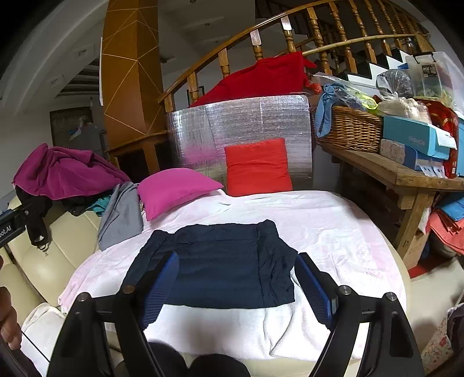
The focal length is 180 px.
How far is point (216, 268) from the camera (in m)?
0.434
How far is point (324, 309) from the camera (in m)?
0.067
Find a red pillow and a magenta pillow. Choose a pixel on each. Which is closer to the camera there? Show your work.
Red pillow: at (257, 166), depth ~ 106.7 cm
Magenta pillow: at (166, 189), depth ~ 78.7 cm
Compare the depths: 78.7 < 106.7
Closer: magenta pillow
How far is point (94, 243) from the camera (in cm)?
66.0
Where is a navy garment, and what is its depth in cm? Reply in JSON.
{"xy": [231, 265], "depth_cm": 44.2}
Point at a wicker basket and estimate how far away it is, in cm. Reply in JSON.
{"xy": [355, 130], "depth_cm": 62.7}
